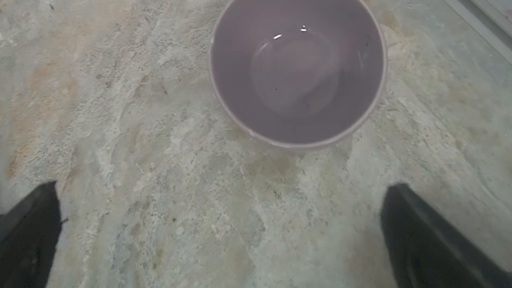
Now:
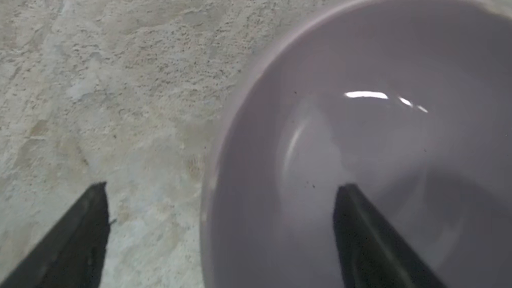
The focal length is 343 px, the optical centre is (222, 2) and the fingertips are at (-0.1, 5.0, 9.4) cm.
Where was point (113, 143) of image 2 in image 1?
[179, 83]
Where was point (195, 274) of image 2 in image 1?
[220, 143]
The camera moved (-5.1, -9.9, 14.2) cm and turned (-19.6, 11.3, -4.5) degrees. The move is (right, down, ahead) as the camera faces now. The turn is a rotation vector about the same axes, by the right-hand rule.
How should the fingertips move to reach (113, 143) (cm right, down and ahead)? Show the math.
Same point in image 1: (179, 83)
Lens distortion: small
With the camera's turn undone = (179, 83) rotated by (19.6, -11.3, 4.5) degrees = (107, -42)
Shift in y = -42 - 143 = -185 px
Pixels from centre = -42 - 2 = -44 px
Depth = (focal length * move down - pixels from centre * move ahead) / shift = (343 * (-9.9) - (-44) * 14.2) / (-185) = (-3395.7 - (-624.8)) / (-185) = -2770.9 / (-185) = 15.0 cm
Right of the camera ~ -4.7 cm
Down from the camera ~ 5.8 cm
From the fingertips = (right, down, depth) - fingertips = (-4.7, 5.8, 15.0) - (-0.1, 5.0, 9.4) = (-4.6, 0.8, 5.6) cm
Between the fingers? no
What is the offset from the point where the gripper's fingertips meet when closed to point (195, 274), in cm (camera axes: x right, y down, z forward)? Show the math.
Same point in image 1: (220, 143)
Lens distortion: small
With the camera's turn undone = (220, 143) rotated by (19.6, -11.3, 4.5) degrees = (147, 17)
Shift in y = 17 - 274 = -257 px
Pixels from centre = 17 - 2 = 15 px
Depth = (focal length * move down - pixels from centre * move ahead) / shift = (343 * (-9.9) - 15 * 14.2) / (-257) = (-3395.7 - 213) / (-257) = -3608.7 / (-257) = 14.0 cm
Right of the camera ~ -1.0 cm
Down from the camera ~ 10.4 cm
From the fingertips = (right, down, depth) - fingertips = (-1.0, 10.4, 14.0) - (-0.1, 5.0, 9.4) = (-0.9, 5.4, 4.6) cm
Between the fingers? no
